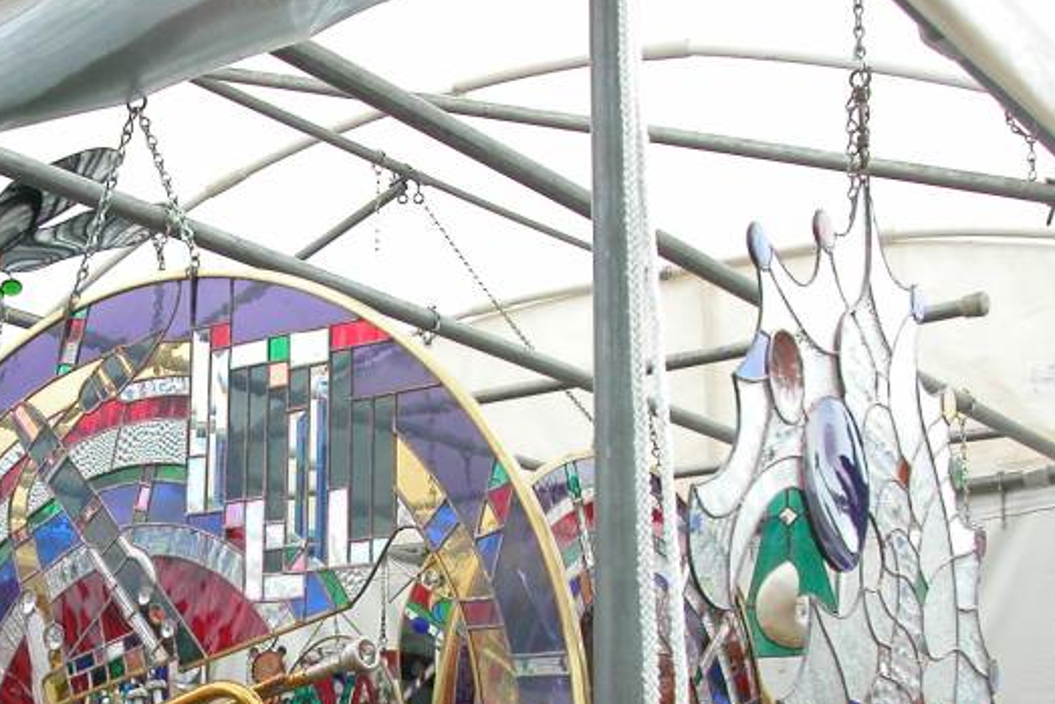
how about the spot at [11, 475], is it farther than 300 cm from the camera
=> Nope.
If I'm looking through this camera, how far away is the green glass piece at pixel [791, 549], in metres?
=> Approx. 2.323 m.
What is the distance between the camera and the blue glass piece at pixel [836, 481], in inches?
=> Approx. 91.5 in.
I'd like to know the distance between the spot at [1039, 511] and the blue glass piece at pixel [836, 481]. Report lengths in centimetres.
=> Approx. 210.5 cm.
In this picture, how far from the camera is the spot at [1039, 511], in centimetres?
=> Approx. 430.9 cm.
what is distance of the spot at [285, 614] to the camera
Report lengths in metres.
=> Approx. 2.157 m.
